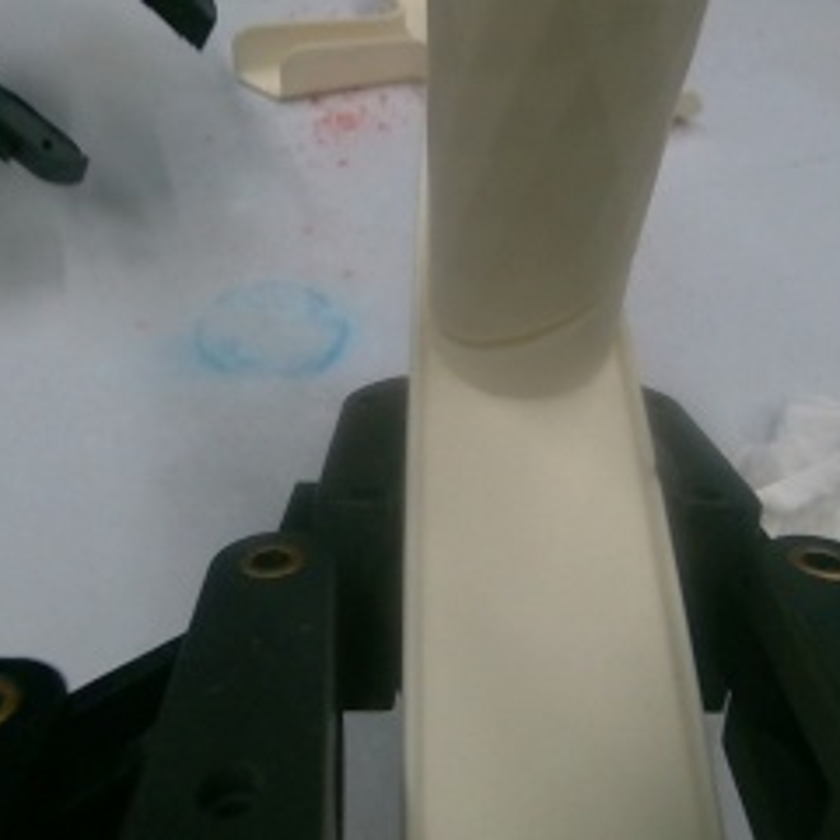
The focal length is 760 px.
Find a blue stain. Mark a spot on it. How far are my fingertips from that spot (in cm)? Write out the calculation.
Where the fingertips would meet: pixel (503, 464), depth ≈ 11.2 cm
Blue stain: pixel (271, 327), depth ≈ 24.7 cm
Ahead = object depth - fingertip depth = 24.7 - 11.2 = 13.5 cm
Right of the fingertips ≈ -6.4 cm
Down from the fingertips ≈ -3.6 cm
Straight-line distance = sqrt(ahead^2 + right^2 + down^2) = sqrt(13.5^2 + (-6.4)^2 + (-3.6)^2) = 15.4 cm
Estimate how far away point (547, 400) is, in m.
0.092
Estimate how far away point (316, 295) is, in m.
0.257
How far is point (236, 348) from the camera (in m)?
0.240
